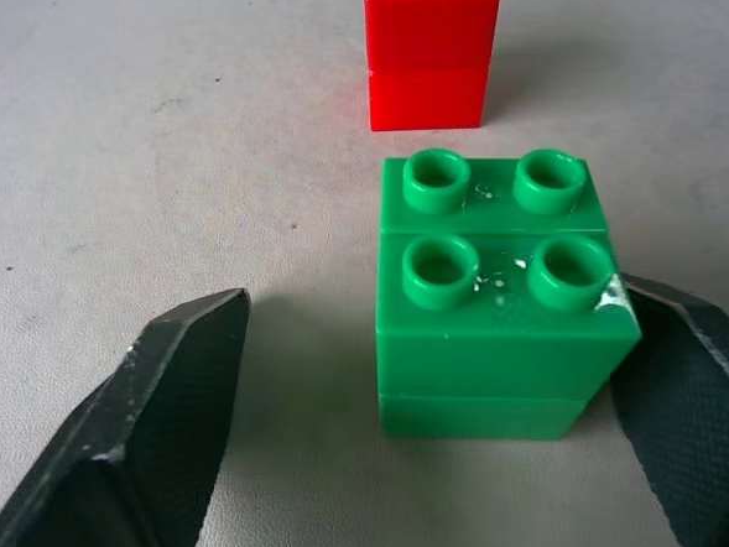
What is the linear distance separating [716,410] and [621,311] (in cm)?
1.8

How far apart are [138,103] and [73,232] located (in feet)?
0.169

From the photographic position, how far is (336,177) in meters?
0.123

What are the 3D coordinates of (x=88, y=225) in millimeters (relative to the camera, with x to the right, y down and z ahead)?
(-67, -12, 119)

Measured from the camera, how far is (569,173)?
77mm

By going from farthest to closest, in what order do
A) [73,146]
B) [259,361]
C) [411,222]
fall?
[73,146] > [259,361] > [411,222]

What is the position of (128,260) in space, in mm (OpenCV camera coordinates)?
(-54, -3, 112)

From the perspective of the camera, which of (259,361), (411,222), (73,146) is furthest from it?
(73,146)

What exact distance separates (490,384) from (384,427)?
0.84 inches

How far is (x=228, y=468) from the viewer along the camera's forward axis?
0.084m

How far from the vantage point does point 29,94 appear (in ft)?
0.514

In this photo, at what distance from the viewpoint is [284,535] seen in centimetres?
7.7

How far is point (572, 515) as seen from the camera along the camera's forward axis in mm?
78

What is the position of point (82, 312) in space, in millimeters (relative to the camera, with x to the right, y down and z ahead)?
(-60, 8, 105)

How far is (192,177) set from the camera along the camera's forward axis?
12.7cm

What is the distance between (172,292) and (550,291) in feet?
0.259

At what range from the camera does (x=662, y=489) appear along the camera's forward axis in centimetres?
7.1

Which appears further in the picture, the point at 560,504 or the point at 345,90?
the point at 345,90

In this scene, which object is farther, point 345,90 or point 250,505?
point 345,90

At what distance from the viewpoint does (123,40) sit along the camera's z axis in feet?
0.568

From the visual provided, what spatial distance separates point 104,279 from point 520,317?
0.091m

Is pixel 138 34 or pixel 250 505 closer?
pixel 250 505

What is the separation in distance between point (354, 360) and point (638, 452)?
0.165ft
